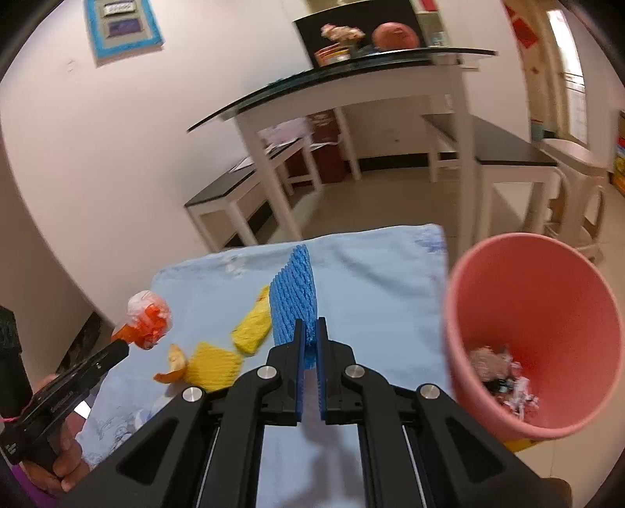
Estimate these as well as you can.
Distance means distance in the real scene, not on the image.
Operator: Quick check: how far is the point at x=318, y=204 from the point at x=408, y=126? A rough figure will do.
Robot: around 0.9 m
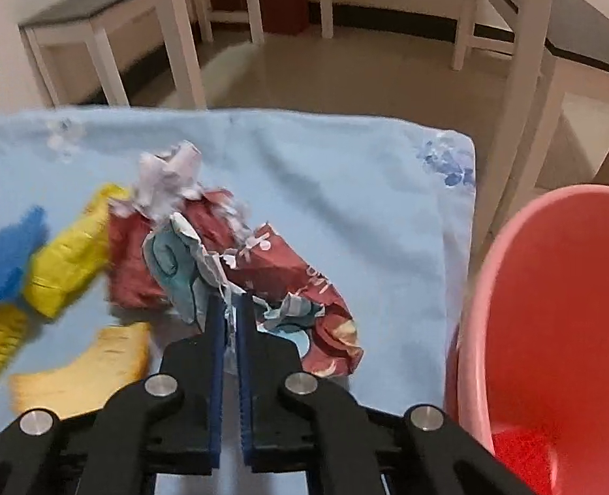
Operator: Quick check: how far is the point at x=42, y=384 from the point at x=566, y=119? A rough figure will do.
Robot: around 1.5 m
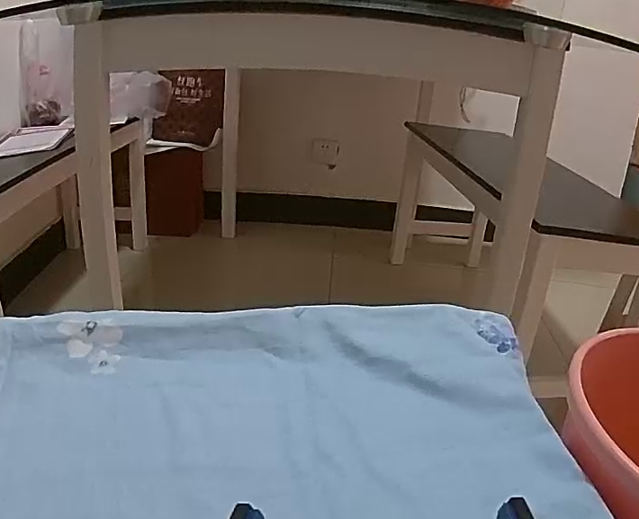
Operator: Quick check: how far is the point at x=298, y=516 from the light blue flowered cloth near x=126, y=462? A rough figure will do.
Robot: around 0.1 m
